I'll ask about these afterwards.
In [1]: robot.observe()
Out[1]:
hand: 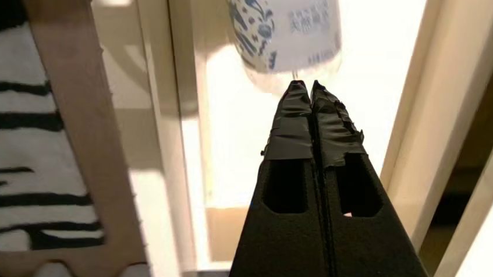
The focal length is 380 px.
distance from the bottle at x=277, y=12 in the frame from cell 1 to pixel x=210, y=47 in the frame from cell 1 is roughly 3 inches
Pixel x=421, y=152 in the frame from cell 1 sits 12 inches from the camera.
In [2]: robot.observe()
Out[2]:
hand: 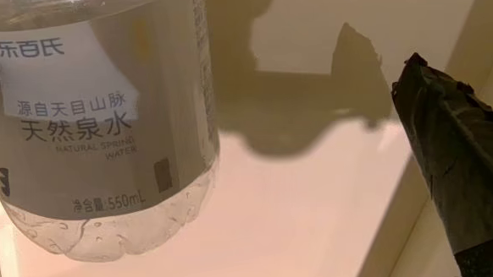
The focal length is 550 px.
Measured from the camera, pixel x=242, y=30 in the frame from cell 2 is 7 inches away.
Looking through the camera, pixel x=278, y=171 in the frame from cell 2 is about 9 inches away.
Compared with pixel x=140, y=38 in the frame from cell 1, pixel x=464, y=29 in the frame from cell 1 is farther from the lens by 3 inches.
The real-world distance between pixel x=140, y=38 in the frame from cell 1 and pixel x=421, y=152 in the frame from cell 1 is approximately 10 inches.
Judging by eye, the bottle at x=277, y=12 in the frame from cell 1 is 8 inches from the camera.
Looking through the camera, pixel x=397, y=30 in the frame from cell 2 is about 7 inches away.
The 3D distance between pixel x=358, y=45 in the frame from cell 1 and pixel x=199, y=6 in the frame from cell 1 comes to 5 inches.
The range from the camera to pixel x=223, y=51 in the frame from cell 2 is 7 inches.
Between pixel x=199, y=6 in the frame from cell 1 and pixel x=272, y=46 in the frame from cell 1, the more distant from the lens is pixel x=199, y=6 in the frame from cell 1.
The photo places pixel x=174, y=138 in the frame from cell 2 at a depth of 5 inches.
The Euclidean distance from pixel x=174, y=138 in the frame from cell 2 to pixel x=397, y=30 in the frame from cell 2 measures 3 inches.
